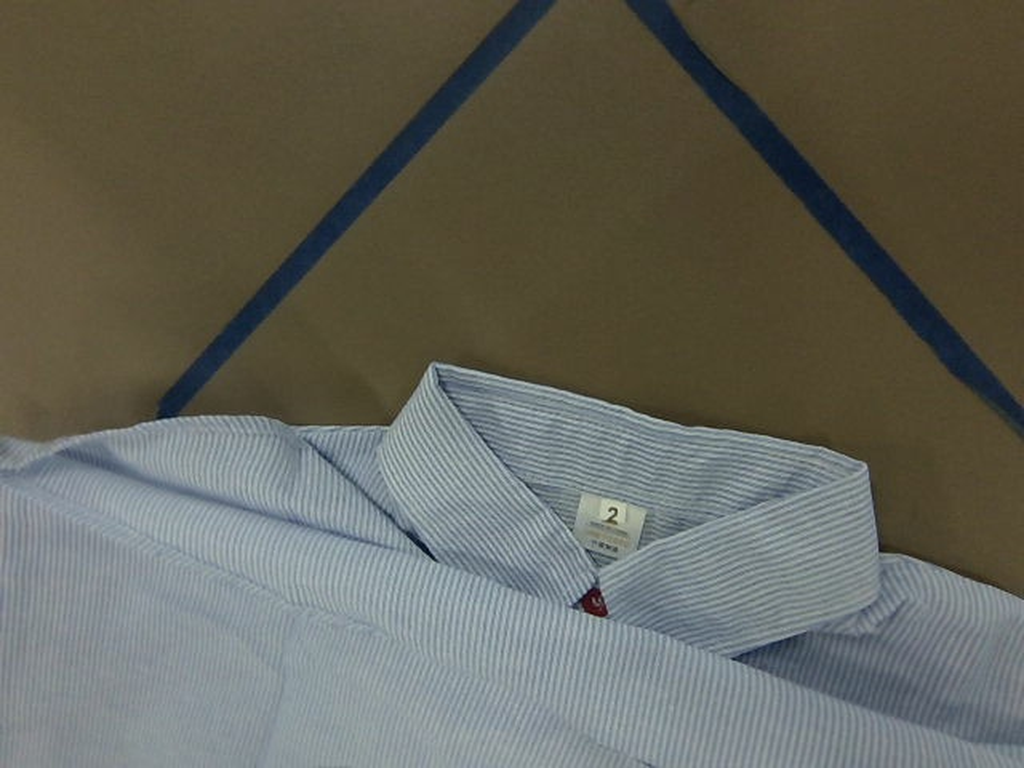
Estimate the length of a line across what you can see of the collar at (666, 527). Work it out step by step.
Physical size ≈ 18.5 cm
Opposite edges: (379, 462), (877, 575)
Apparent size = sqrt((877 - 379)^2 + (575 - 462)^2) = 511 px
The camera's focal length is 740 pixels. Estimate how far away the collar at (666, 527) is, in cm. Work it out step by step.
Depth = focal length * physical size / apparent size = 740 * 18.5 / 511 = 26.8 cm
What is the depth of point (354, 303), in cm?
29.4
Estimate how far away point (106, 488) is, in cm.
29.9
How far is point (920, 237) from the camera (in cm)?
24.8
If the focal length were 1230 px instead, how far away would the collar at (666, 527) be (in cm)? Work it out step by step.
Depth = focal length * physical size / apparent size = 1230 * 18.5 / 511 = 44.5 cm
